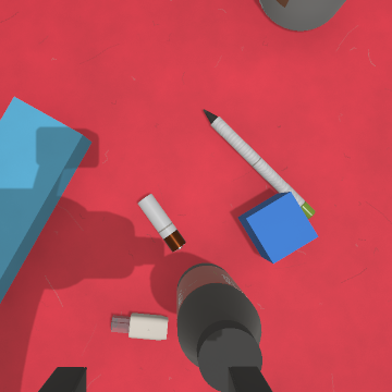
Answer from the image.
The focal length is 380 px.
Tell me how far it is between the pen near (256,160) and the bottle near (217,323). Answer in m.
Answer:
0.164 m
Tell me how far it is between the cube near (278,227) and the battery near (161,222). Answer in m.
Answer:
0.092 m
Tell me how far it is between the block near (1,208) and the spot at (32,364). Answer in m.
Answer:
0.136 m
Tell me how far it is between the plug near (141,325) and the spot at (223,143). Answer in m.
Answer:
0.167 m
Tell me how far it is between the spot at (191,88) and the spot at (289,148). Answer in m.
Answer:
0.099 m
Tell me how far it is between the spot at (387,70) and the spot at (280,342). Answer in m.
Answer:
0.250 m
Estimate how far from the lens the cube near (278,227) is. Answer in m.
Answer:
0.290 m
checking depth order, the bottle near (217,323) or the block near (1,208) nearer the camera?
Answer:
The bottle
